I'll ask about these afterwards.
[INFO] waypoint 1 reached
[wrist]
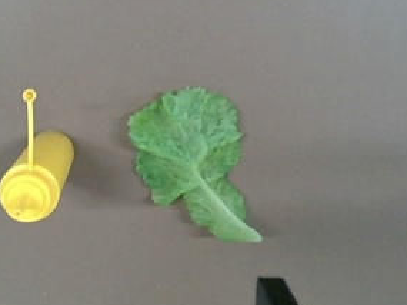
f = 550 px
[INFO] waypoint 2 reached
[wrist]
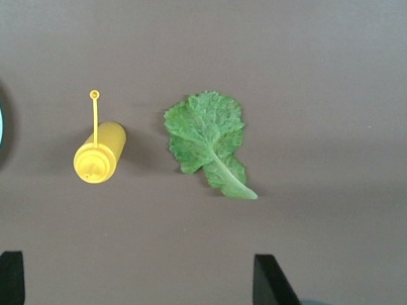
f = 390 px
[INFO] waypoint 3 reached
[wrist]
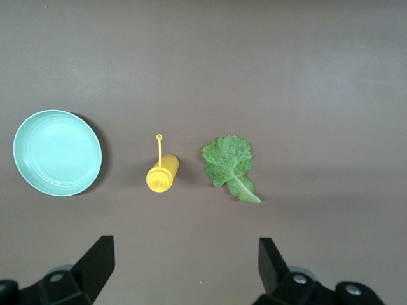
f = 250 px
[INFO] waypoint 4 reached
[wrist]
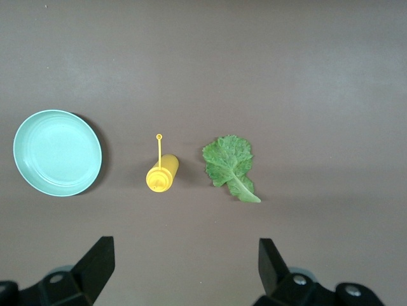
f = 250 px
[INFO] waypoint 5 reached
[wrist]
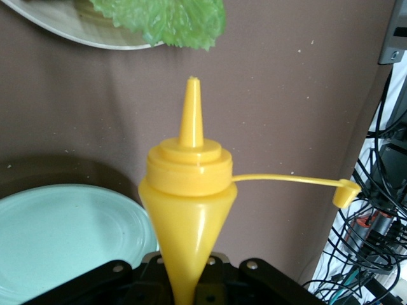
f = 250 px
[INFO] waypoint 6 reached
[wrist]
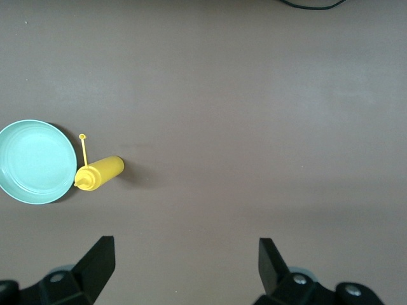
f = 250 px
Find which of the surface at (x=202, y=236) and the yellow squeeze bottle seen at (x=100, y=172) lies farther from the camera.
The surface at (x=202, y=236) is farther.
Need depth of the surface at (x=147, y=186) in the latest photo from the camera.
Close to 59.3 cm.
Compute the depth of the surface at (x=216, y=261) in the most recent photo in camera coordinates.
Close to 61.5 cm.
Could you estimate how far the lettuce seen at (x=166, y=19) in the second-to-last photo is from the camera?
16.8 cm, roughly.
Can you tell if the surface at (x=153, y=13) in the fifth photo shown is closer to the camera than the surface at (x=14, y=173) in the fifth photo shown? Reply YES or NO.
YES
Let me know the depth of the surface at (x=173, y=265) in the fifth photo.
Roughly 11.3 cm.
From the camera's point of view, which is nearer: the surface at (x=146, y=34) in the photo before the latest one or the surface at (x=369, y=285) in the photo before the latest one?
It's the surface at (x=146, y=34) in the photo before the latest one.
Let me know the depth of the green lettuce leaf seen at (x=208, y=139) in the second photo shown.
Its depth is about 55.6 cm.
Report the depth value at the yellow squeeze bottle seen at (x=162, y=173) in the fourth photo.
Looks like 43.0 cm.
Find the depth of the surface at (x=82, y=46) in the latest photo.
Roughly 55.6 cm.
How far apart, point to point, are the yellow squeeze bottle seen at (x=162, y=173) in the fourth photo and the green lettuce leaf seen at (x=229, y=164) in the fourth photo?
Close to 18.3 cm.
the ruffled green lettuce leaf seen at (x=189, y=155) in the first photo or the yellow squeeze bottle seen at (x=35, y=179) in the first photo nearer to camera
It looks like the yellow squeeze bottle is nearer.
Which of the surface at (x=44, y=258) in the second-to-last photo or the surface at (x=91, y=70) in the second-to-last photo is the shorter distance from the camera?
The surface at (x=91, y=70) in the second-to-last photo.
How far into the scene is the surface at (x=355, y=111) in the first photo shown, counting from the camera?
Estimated at 58.8 cm.
